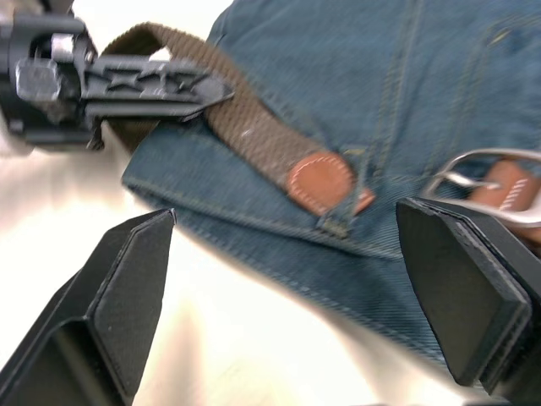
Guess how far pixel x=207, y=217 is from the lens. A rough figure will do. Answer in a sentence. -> The range from the camera to pixel x=207, y=217 is 0.17 m.
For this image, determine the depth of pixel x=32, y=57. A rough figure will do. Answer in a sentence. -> The distance between the lens and pixel x=32, y=57 is 0.14 m.
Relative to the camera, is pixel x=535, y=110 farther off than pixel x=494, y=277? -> yes
